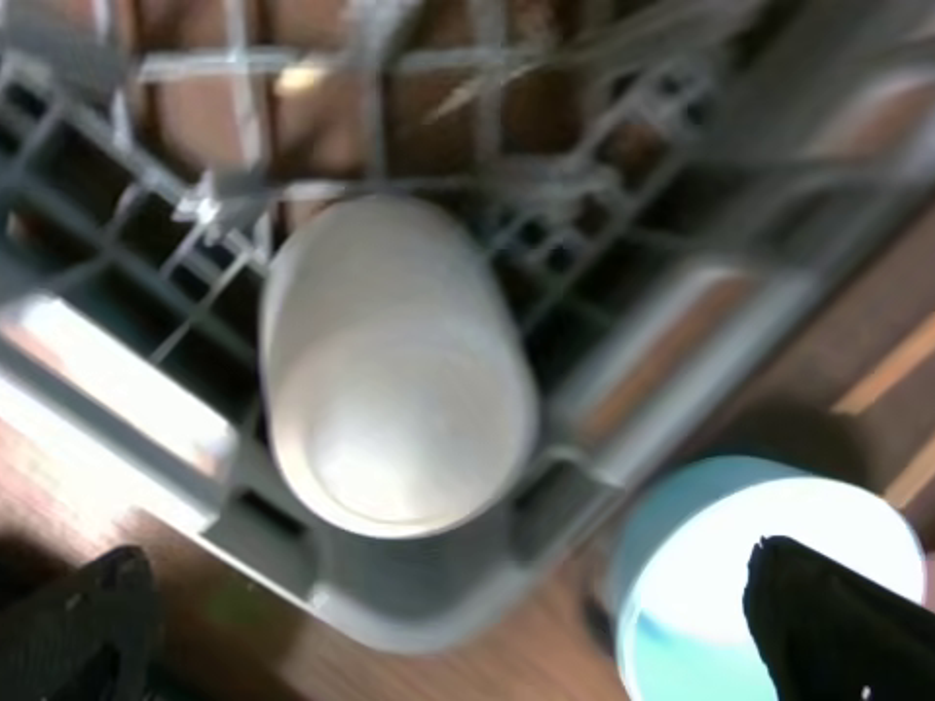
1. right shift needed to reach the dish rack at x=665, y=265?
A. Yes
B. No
A. Yes
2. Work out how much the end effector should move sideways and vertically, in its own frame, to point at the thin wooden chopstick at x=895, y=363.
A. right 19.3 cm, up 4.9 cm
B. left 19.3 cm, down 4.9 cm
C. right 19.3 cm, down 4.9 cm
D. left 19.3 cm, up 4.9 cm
C. right 19.3 cm, down 4.9 cm
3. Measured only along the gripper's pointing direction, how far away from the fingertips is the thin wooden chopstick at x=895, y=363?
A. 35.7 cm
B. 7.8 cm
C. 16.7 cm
C. 16.7 cm
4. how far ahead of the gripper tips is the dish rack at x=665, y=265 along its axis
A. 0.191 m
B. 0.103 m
B. 0.103 m
